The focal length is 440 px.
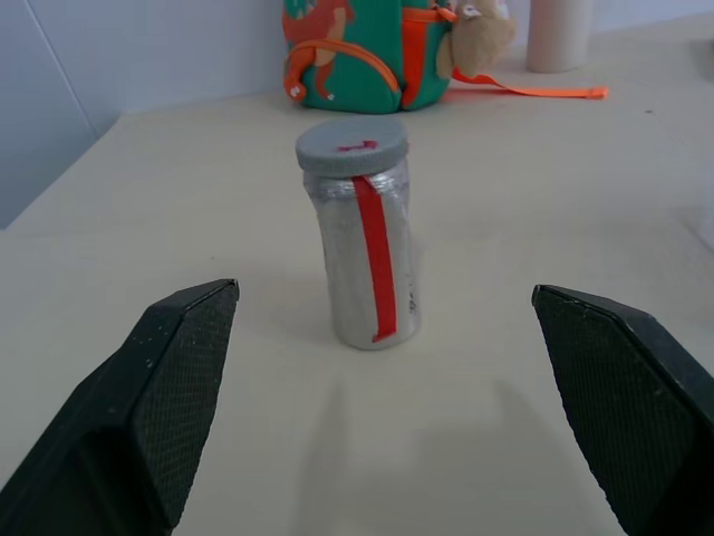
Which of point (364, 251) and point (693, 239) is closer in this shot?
point (364, 251)

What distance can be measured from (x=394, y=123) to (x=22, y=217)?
0.42m

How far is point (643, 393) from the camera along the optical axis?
0.214 feet

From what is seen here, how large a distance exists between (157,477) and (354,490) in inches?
4.75

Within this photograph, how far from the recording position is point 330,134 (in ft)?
0.64

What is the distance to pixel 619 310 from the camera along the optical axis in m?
0.08

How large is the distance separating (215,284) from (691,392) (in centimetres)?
8.5

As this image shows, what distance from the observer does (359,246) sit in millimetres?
192

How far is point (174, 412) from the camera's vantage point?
0.07m

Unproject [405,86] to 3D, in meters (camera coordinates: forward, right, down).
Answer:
(0.502, 0.056, -0.210)

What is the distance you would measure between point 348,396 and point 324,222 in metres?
0.08

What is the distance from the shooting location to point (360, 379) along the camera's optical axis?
0.694 ft

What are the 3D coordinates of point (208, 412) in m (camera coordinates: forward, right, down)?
(0.081, -0.028, 0.027)

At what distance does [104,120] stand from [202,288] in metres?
0.78

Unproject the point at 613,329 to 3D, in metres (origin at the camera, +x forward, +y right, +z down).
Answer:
(0.073, 0.043, 0.010)

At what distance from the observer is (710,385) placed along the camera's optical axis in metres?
0.06

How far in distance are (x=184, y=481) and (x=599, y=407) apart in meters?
0.07

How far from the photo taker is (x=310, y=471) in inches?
6.84

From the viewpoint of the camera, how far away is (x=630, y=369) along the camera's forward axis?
68 mm

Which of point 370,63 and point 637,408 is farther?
point 370,63

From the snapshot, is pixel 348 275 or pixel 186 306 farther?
pixel 348 275

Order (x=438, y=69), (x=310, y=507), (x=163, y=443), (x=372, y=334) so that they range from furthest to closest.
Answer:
(x=438, y=69)
(x=372, y=334)
(x=310, y=507)
(x=163, y=443)

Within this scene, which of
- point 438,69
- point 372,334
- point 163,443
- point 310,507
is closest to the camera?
point 163,443
